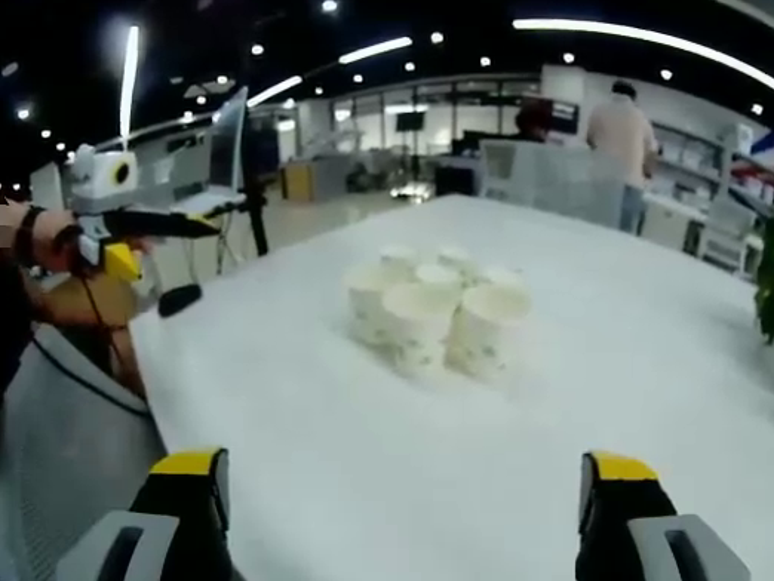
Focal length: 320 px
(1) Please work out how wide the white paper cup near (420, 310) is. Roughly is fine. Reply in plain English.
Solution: Around 58 mm, I'd say.
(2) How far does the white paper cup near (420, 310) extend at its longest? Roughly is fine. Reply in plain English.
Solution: I'd guess 98 mm.
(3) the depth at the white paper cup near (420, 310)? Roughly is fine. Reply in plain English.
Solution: 295 mm.
